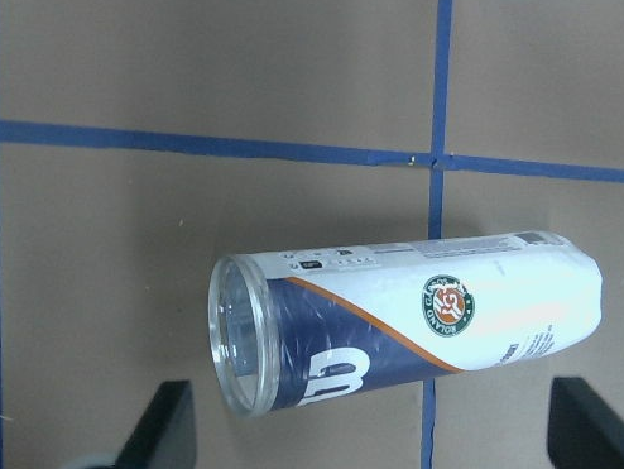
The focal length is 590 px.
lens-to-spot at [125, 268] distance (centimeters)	29
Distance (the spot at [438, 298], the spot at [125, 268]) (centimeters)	15
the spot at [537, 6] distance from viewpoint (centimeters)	40
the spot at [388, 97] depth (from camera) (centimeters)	35
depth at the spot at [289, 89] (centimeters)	33
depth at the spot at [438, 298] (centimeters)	28
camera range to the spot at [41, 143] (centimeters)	28
